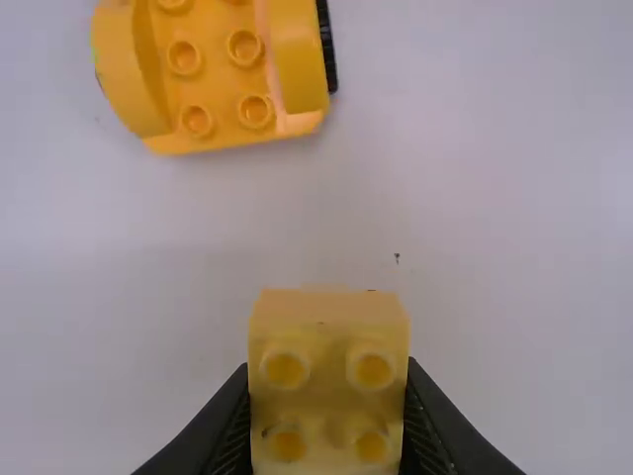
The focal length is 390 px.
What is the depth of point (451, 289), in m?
0.13
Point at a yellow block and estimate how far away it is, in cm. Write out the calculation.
Pixel: (328, 351)
Opposite edges: (248, 382), (406, 382)
Size in the image = 406 − 248 = 158 px
Real size ≈ 3.2 cm
Depth = focal length × real size ÷ size in the image = 390 × 3.2 ÷ 158 = 7.9 cm
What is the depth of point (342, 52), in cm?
11.8
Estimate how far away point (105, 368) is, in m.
0.14
